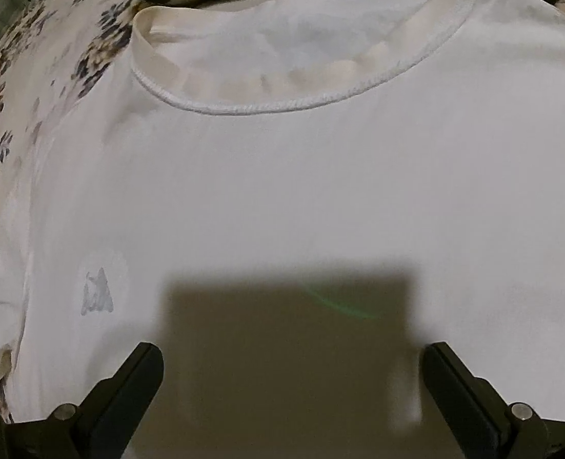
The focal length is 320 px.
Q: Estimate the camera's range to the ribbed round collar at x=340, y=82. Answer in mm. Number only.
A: 124
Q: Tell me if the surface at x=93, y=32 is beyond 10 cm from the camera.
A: Yes.
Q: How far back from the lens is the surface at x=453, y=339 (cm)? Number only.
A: 8.6
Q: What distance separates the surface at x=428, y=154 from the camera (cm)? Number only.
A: 10.4
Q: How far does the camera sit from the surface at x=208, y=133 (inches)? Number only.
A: 5.6
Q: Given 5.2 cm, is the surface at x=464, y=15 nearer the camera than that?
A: No.
